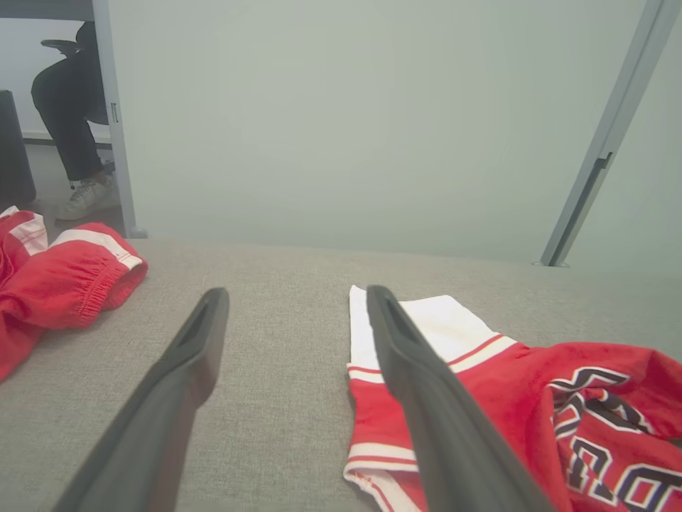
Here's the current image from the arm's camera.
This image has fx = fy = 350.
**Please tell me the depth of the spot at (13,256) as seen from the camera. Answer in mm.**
285 millimetres

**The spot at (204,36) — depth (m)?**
0.621 metres

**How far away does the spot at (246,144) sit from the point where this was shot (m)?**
0.712 metres

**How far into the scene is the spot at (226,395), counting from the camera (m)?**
0.235 metres

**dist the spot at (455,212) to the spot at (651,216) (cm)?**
47.5 centimetres

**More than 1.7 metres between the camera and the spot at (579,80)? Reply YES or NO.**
NO

